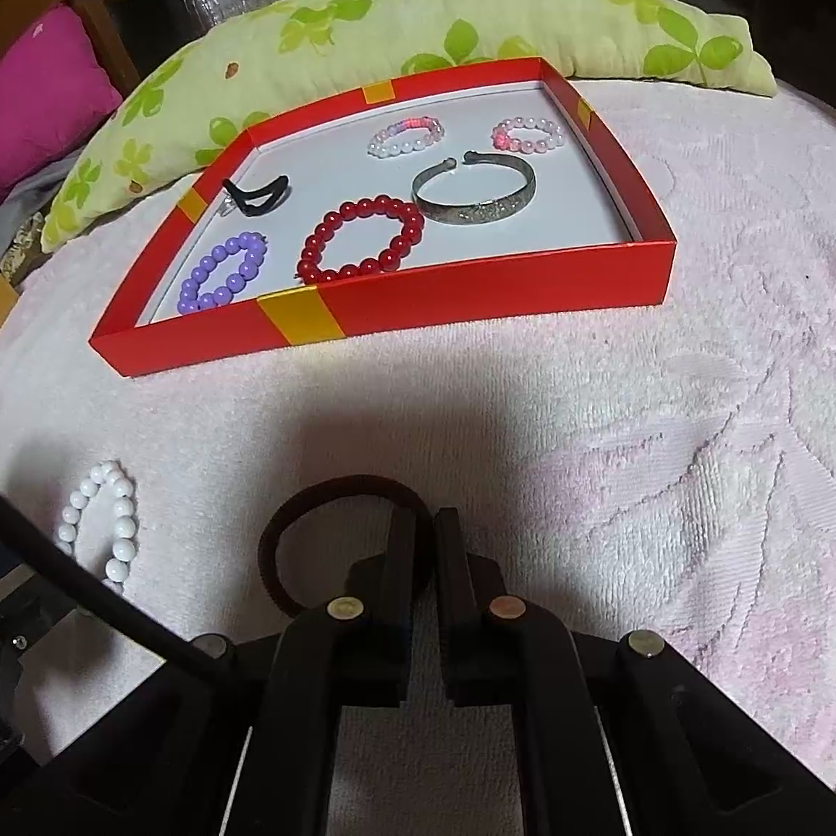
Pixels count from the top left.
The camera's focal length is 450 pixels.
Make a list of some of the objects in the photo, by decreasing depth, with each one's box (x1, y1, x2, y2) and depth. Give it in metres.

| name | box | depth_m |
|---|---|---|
| pink and white bracelet | [368, 117, 444, 159] | 0.259 |
| black hair clip | [220, 175, 289, 217] | 0.245 |
| pink and white bracelet | [491, 117, 565, 154] | 0.225 |
| purple bead bracelet | [177, 232, 267, 314] | 0.210 |
| red bead bracelet | [297, 195, 424, 284] | 0.193 |
| silver cuff bracelet | [412, 151, 536, 224] | 0.188 |
| cardboard box | [90, 59, 676, 376] | 0.174 |

